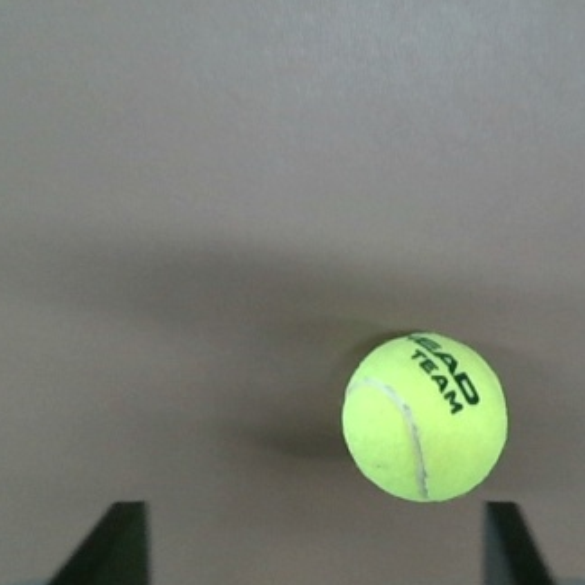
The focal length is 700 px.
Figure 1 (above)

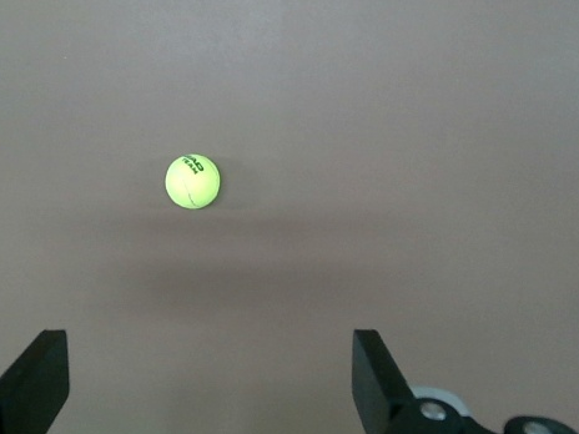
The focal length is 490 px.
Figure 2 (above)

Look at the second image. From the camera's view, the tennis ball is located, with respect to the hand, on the left.
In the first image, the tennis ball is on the right.
